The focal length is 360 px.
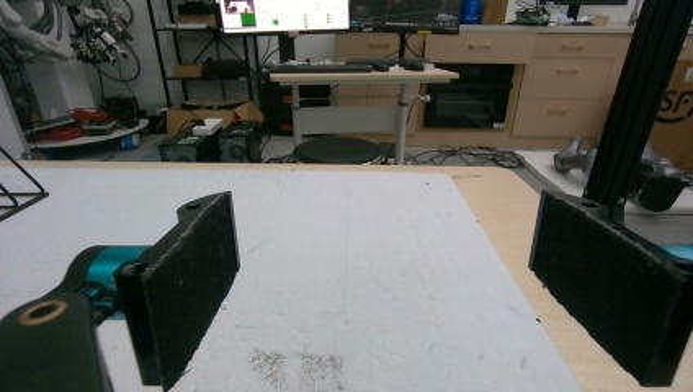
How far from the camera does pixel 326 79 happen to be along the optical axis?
4.724 feet

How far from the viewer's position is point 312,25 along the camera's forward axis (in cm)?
166.1

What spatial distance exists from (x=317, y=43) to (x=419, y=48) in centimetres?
96.3

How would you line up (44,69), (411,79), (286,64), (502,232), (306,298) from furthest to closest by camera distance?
(44,69) > (286,64) > (411,79) > (502,232) > (306,298)

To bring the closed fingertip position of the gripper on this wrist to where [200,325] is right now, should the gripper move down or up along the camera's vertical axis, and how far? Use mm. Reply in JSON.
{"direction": "down", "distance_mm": 22}

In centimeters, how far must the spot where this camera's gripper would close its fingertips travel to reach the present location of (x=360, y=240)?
19.3

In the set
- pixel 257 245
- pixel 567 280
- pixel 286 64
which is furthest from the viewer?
pixel 286 64

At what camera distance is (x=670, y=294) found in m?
0.06

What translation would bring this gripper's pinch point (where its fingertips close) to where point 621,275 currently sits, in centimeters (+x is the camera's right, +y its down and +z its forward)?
(4.7, 1.0, -4.1)

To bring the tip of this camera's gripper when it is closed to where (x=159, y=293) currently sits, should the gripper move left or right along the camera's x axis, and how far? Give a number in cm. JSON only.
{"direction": "left", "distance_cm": 4.1}

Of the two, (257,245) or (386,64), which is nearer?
(257,245)

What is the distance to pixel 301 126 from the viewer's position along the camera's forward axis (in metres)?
1.91

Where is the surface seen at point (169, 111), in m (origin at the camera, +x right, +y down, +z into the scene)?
(-1.256, -0.589, 2.500)

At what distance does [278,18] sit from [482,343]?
173.2 cm

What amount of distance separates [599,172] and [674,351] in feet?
3.93

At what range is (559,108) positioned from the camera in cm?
254.7

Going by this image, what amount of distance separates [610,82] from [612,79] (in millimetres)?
22

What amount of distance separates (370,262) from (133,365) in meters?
0.16

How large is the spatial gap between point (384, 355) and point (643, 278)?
152 millimetres

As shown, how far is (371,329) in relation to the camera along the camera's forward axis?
0.696 feet

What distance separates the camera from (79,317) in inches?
2.02

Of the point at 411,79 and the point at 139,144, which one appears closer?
the point at 411,79

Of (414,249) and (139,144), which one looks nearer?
(414,249)

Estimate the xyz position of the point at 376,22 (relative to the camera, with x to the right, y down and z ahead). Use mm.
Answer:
(148, -861, 1760)

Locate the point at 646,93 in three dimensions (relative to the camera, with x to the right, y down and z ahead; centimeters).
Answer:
(78.4, -26.5, 92.3)

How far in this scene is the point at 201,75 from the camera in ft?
9.45

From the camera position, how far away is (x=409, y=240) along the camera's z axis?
303 millimetres
